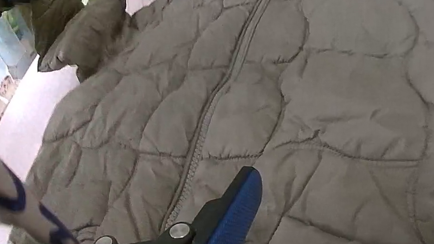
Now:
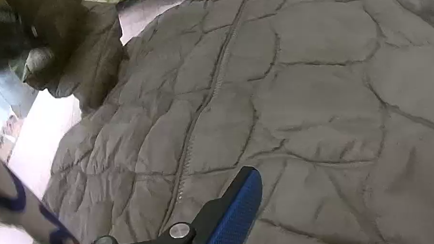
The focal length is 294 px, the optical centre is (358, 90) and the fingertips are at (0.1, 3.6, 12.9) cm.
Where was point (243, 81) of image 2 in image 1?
[268, 63]
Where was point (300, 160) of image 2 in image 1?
[337, 155]
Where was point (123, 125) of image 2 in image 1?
[127, 97]
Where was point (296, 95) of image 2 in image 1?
[330, 84]
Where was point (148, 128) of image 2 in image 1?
[157, 103]
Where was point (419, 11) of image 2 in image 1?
out of view
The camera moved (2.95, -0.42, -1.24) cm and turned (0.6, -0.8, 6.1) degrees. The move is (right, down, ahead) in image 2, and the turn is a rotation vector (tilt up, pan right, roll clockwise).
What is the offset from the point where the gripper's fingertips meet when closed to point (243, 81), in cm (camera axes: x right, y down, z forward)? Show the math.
Same point in image 1: (268, 63)
Lens distortion: too large to triangulate
Depth ≈ 24.4 cm
Right of the camera ≈ -10.0 cm
Down from the camera ≈ -0.8 cm
Offset = (right, down, depth) − fingertips = (-10.0, -0.8, 24.4) − (0.1, 3.6, 12.9) = (-10.1, -4.4, 11.5) cm
Is that point where the fingertips would close? no
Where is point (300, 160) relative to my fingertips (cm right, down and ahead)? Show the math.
Same point in image 1: (337, 155)
Lens distortion: small
With the camera's turn undone = (337, 155) rotated by (-0.6, 0.8, -6.1) degrees = (348, 160)
Parallax in x = 348 − 300 = 48 px
Pixels from centre = 348 − 358 = -10 px
Depth = (focal length × move right − pixels from centre × move ahead) ÷ parallax = (294 × 2.95 − (-10) × (-1.24)) ÷ 48 = (867.3 − 12.4) ÷ 48 = 854.9 ÷ 48 = 17.8 cm
Right of the camera ≈ -3.6 cm
Down from the camera ≈ 4.4 cm
Offset = (right, down, depth) − fingertips = (-3.6, 4.4, 17.8) − (0.1, 3.6, 12.9) = (-3.7, 0.8, 4.9) cm
Is that point where the fingertips would close? no
